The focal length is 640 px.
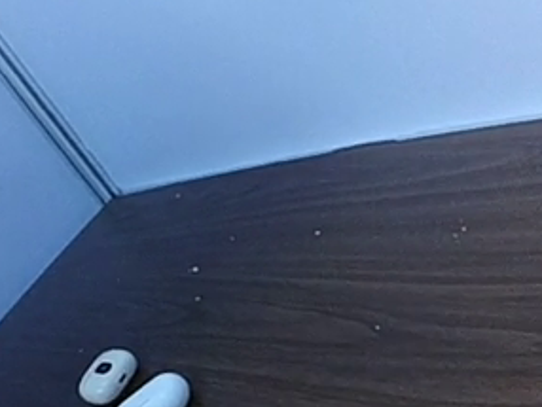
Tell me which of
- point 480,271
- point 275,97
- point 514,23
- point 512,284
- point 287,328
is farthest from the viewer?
point 275,97

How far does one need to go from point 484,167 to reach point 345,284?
0.151 meters

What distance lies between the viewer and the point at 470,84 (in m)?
0.563

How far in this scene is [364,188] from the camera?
22.65 inches

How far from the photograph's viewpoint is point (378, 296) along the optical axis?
44.0 cm

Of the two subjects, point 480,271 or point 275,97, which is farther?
point 275,97

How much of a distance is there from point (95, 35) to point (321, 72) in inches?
12.54

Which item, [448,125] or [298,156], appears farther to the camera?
[298,156]

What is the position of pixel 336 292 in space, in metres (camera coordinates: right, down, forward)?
(0.048, 0.065, 0.469)

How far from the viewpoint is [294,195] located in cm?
63.8

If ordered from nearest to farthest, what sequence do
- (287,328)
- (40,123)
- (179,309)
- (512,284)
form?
(512,284), (287,328), (179,309), (40,123)

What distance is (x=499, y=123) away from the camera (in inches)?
22.54

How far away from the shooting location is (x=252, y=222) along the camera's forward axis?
0.641 m

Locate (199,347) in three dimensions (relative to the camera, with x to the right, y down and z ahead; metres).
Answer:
(-0.057, 0.115, 0.505)

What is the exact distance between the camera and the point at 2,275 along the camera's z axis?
885mm

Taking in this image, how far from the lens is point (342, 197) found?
1.914 ft

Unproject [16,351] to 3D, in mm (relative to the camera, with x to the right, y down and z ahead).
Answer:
(-303, 170, 708)

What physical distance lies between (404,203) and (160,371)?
24.3cm

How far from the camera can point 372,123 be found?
65.3cm

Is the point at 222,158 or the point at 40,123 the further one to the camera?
the point at 40,123

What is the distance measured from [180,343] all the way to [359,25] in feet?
1.091

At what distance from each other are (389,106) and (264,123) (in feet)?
0.541

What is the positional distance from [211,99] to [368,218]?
0.997 ft
